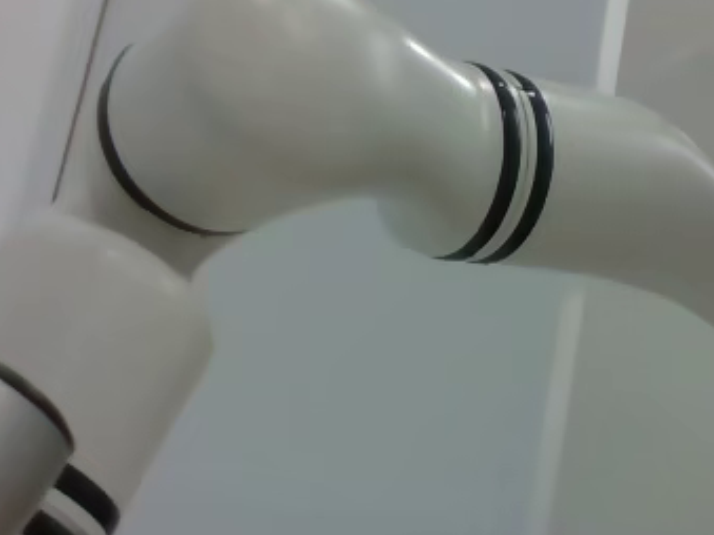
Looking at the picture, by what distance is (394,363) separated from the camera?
34.32 inches

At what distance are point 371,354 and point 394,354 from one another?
0.053ft

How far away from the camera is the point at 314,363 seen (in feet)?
2.899

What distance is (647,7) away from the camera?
205.7cm

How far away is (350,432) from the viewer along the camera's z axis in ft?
2.832

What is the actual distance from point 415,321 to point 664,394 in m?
0.973

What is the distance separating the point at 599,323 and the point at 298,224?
98.8 cm

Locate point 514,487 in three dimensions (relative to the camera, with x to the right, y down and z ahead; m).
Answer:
(0.103, 0.144, 0.828)

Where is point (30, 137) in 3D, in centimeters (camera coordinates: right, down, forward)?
(-22.7, -9.0, 92.6)

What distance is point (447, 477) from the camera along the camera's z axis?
839mm

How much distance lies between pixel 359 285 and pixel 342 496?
14.8 cm

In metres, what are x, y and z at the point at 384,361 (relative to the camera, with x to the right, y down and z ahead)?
(0.019, 0.064, 0.874)

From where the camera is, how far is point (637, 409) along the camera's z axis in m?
1.760

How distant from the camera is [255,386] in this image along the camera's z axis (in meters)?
0.888

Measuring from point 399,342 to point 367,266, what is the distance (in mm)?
60

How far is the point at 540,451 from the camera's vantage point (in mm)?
833

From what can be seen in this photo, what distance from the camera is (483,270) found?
2.887 feet

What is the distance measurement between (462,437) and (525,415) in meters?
0.044
